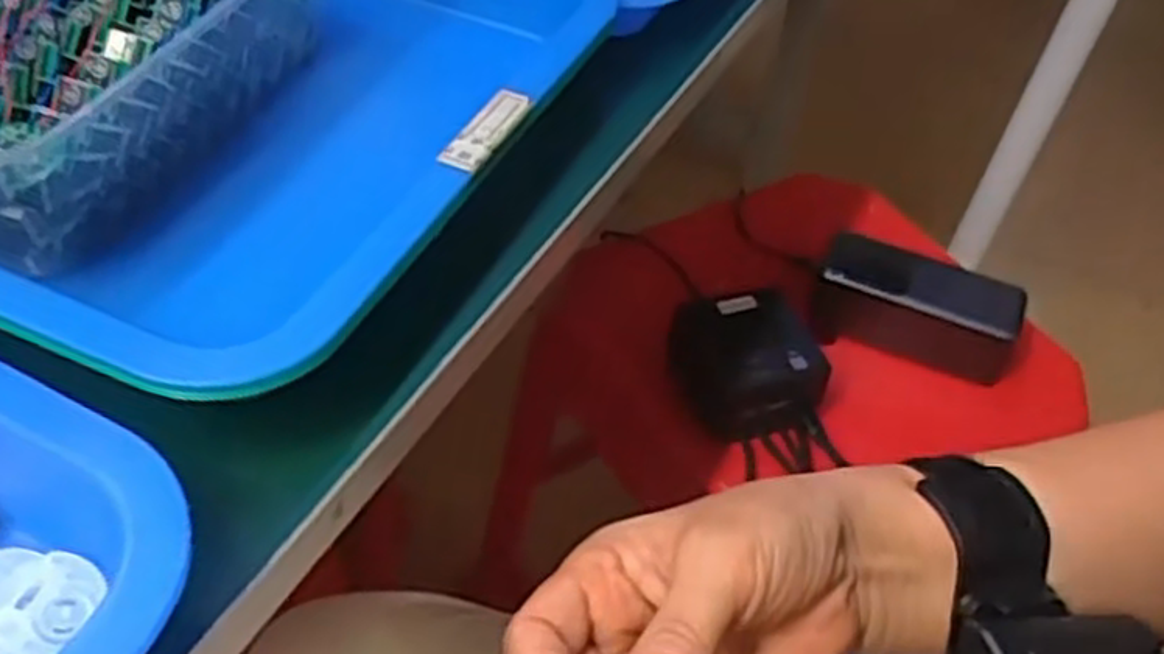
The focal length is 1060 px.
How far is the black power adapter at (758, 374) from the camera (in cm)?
63.4
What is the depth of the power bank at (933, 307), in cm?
67.9
